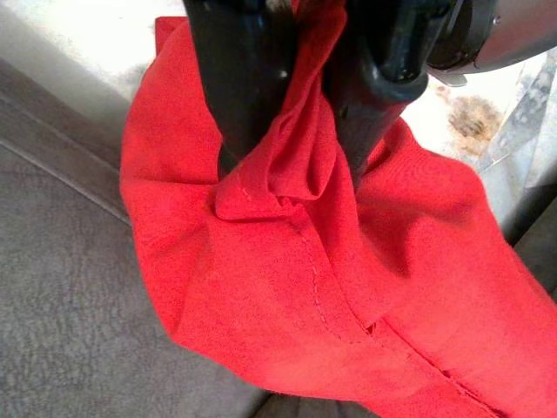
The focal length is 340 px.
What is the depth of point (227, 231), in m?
0.072
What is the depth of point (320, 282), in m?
0.075
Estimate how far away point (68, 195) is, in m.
0.170
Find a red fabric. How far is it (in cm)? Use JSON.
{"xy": [385, 298], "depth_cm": 8.1}
